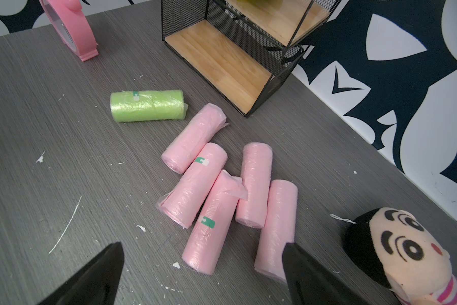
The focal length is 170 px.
<question>In terms of horizontal position, is the plush doll to the right of the gripper?
(A) No
(B) Yes</question>
<answer>(B) Yes</answer>
<question>Where is the labelled pink roll at (x=207, y=122) relative to the lime-green roll at (x=134, y=106) in the image, left or right?
(A) left
(B) right</question>
<answer>(B) right</answer>
<question>If the gripper has to avoid the lime-green roll at (x=134, y=106), which way should it move vertically in the image, up or down?
(A) down
(B) up</question>
<answer>(A) down</answer>
<question>I need the image direction: is the plush doll up or down from the lime-green roll at (x=134, y=106) in this shot?
(A) up
(B) down</question>
<answer>(B) down</answer>
